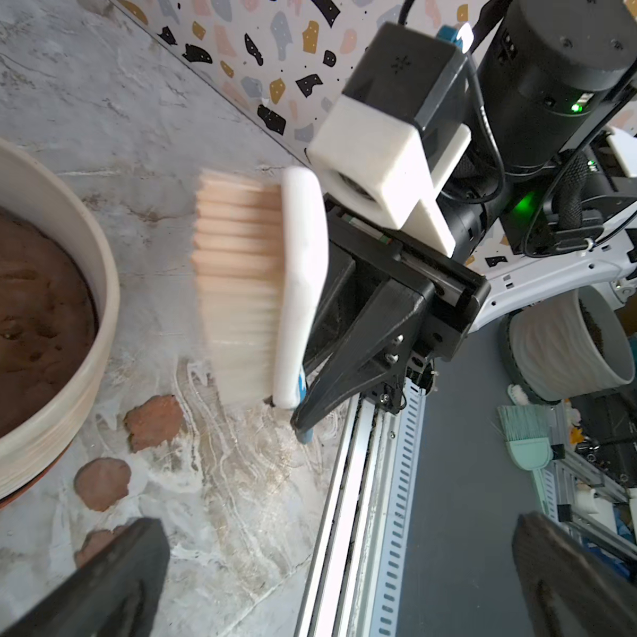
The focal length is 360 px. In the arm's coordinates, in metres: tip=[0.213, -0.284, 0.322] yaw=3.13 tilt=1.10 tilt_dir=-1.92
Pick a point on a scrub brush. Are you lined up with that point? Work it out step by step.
Scrub brush: pixel (244, 326)
Spot straight below the gripper: (153, 549)
Offset right in the picture: about -0.037 m, ignoring height (the point only appears right of the landing spot because of the viewpoint)
Offset up in the picture: about 0.042 m
Picture right, in the arm's axes = (cos(yaw), sin(yaw)) = (cos(3.13), sin(3.13)) = (-1.000, 0.012)
Picture up, in the arm's axes = (-sin(yaw), cos(yaw)) = (-0.012, -1.000)
Move = offset right * picture right + offset up * picture up = -0.037 * (-1.000, 0.012) + 0.042 * (-0.012, -1.000) = (0.036, -0.042) m
Goal = tip + move = (0.213, -0.284) + (0.036, -0.042) = (0.249, -0.326) m
Distance to move = sqrt(0.036^2 + (-0.042)^2) = 0.055 m
Lined up (within 0.02 m)? 0.055 >= 0.02, so no
